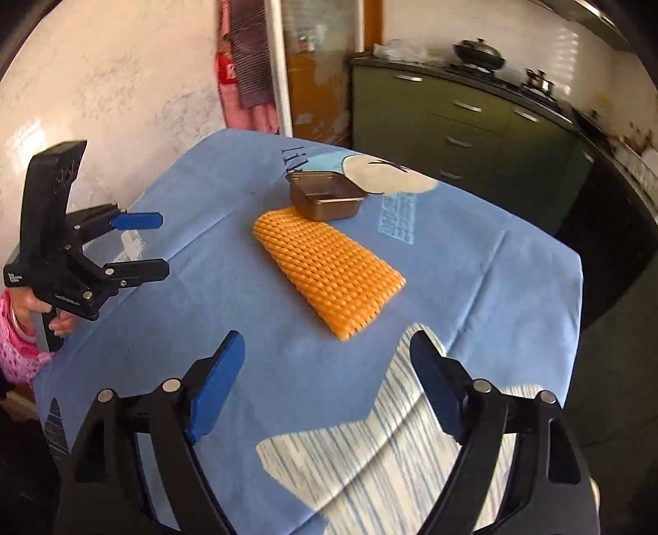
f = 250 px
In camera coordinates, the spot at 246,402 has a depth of 149 millimetres.
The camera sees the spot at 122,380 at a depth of 151 millimetres.
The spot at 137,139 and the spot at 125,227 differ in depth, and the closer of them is the spot at 125,227.
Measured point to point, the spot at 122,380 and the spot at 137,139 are 870 millimetres apart.
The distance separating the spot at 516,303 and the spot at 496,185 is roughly 1321 millimetres.
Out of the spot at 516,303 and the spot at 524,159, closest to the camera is the spot at 516,303.
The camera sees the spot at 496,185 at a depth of 1123 millimetres.
